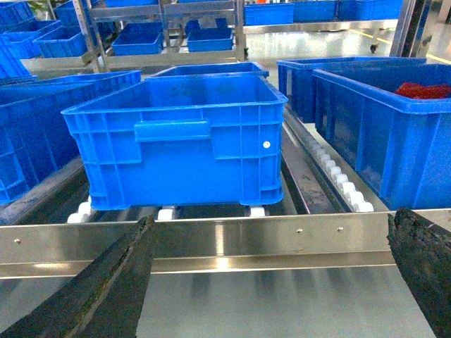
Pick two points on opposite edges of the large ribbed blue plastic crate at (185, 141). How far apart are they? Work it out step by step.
Physical span ≈ 28.9 cm
Endpoints: (78, 145), (281, 138)
Apparent span = sqrt((281 - 78)^2 + (145 - 138)^2) = 203 px
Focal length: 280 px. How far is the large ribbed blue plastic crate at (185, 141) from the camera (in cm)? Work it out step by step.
Distance = focal length * physical span / apparent span = 280 * 28.9 / 203 = 39.9 cm
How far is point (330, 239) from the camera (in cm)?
41.9
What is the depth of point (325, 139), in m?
0.786
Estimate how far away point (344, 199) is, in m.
0.454
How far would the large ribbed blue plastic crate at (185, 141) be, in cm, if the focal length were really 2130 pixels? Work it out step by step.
Distance = focal length * physical span / apparent span = 2130 * 28.9 / 203 = 303.2 cm
